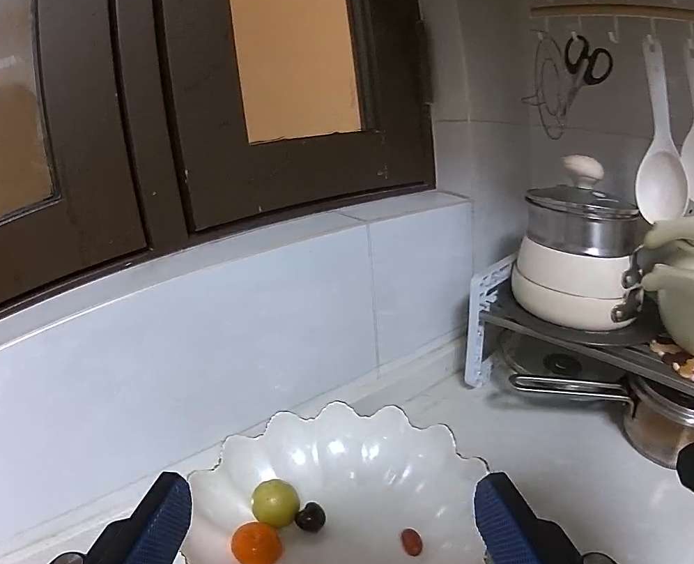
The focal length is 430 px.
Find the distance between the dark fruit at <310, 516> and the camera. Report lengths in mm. Approximately 355 millimeters.
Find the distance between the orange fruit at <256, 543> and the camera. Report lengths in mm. Approximately 316 millimeters.
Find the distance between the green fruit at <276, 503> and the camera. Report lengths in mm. Approximately 357 millimeters.
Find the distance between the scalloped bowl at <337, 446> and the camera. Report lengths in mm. Approximately 438 millimeters.
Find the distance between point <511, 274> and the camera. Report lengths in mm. Approximately 562 millimeters.
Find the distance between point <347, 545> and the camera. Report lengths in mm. Approximately 343 millimeters.
